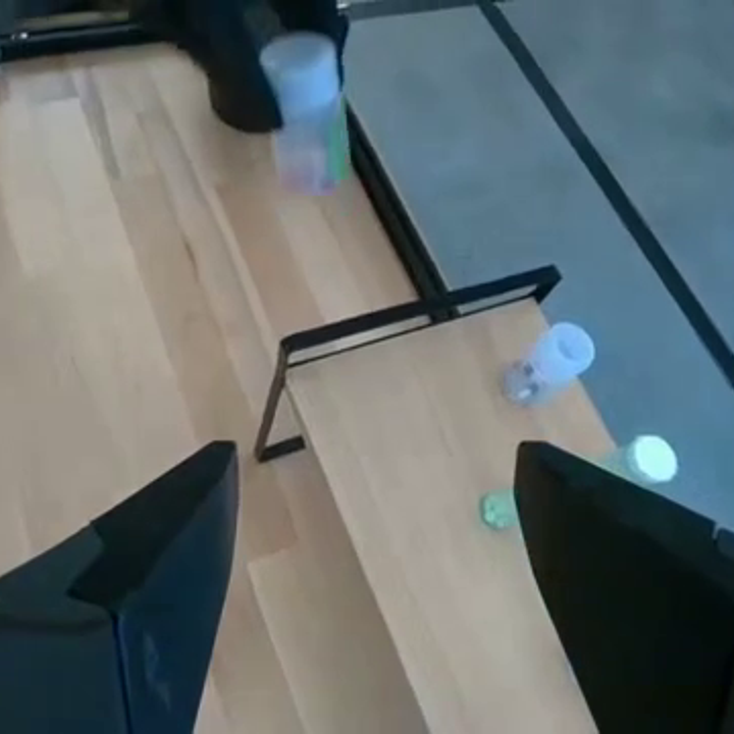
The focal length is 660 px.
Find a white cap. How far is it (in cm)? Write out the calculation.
Position in the image: (300, 64)
Edges: (270, 83), (335, 59)
Size in the image = √((335 - 270)² + (83 - 59)²) = 69 px
Actual size ≈ 2.8 cm
Distance from the camera = focal length × actual size / size in the image = 660 × 2.8 / 69 = 26.8 cm
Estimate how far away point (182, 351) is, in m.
0.563
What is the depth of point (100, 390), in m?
0.535
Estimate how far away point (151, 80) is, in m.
0.679
